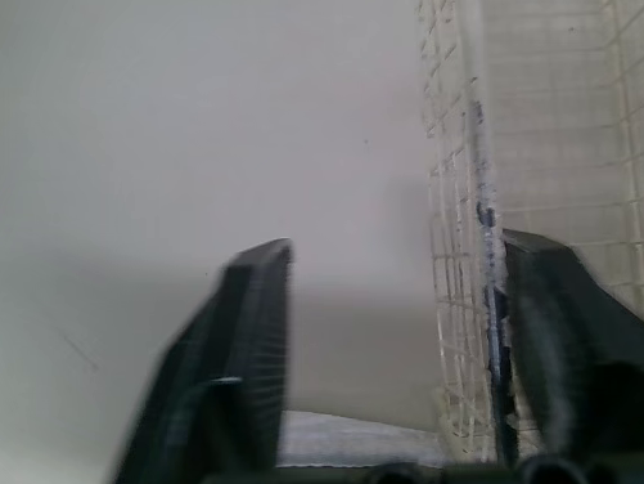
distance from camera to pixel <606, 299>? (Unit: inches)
3

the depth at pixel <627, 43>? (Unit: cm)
18

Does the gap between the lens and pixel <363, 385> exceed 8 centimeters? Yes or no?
Yes.

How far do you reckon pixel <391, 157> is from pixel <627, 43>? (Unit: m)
0.10

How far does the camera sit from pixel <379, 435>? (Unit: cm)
17

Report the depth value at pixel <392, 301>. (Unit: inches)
7

